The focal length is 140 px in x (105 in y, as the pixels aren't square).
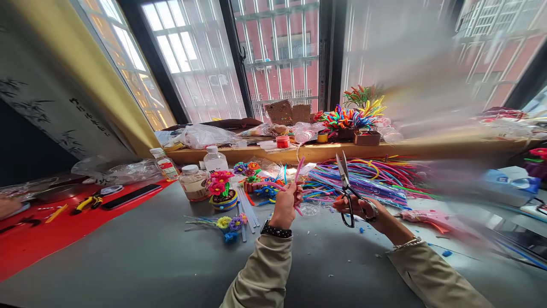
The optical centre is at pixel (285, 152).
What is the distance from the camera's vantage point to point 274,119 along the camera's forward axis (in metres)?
1.185

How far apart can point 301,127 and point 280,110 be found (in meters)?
0.511

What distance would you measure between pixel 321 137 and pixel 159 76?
1.474 m

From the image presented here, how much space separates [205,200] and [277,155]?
37.3 centimetres

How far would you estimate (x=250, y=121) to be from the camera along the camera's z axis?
1005mm

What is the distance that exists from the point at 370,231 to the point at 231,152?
622 mm

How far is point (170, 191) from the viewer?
1.596 feet

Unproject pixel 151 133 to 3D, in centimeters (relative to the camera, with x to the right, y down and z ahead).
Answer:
(-68.7, -12.9, 69.2)

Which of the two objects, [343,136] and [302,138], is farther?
[343,136]

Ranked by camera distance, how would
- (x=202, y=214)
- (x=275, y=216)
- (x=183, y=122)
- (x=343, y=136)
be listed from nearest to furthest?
(x=275, y=216), (x=202, y=214), (x=343, y=136), (x=183, y=122)

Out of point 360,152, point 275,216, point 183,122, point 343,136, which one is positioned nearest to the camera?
point 275,216

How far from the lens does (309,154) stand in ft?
2.061

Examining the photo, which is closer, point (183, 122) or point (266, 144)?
point (266, 144)

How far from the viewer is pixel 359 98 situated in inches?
35.17

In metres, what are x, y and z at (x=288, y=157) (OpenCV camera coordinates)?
(0.015, 0.036, 0.688)

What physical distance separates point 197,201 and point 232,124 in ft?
2.496

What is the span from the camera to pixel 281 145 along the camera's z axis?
57.3 centimetres

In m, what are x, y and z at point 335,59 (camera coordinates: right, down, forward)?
(0.341, -0.844, 0.927)

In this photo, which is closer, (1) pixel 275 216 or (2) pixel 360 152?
(1) pixel 275 216

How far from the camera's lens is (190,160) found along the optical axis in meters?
0.787

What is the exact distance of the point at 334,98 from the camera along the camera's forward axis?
1056 mm

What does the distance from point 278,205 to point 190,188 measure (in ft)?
1.004

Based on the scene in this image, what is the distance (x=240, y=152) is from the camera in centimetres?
65.9
